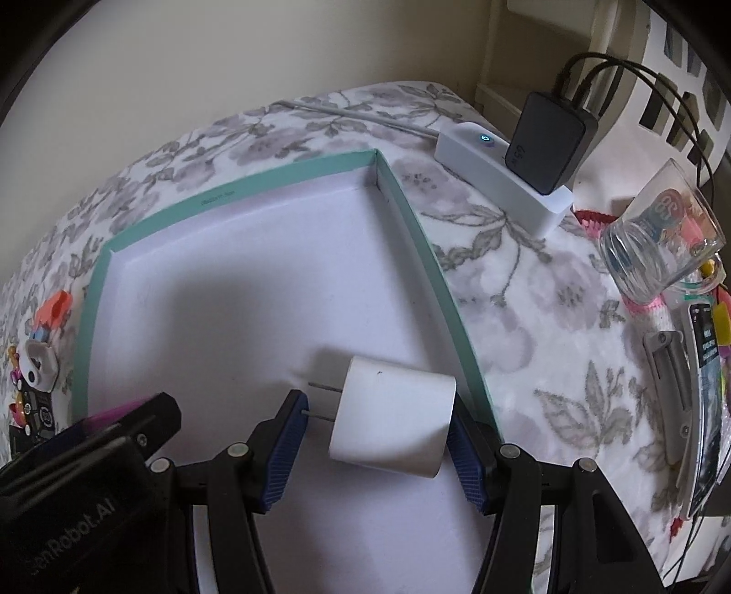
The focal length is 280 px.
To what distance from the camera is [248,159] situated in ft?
0.694

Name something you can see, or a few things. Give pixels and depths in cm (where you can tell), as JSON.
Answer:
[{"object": "glass", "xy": [662, 237]}, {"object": "black charger", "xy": [548, 141], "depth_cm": 11.8}, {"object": "white plug adapter", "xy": [393, 429], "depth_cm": 9.5}]

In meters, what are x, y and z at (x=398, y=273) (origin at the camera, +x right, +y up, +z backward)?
(0.016, 0.026, -0.154)

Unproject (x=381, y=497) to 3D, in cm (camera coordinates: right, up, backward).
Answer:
(0.5, -7.8, -10.8)

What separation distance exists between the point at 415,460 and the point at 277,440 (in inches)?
1.92

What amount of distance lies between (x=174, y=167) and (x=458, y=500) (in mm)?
383

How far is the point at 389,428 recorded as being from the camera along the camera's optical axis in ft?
0.312

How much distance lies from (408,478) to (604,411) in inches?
4.88

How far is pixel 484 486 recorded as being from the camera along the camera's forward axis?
0.064 metres

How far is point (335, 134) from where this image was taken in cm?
22.1

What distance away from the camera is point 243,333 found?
14.0cm

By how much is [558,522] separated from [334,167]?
0.214 m

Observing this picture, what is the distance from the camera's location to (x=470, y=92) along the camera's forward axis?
325 millimetres

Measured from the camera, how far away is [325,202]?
17.8cm

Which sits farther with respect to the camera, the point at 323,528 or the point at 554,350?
the point at 554,350

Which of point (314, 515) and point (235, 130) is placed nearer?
point (314, 515)

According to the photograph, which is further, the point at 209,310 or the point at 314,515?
the point at 209,310

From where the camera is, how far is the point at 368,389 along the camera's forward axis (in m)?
0.100
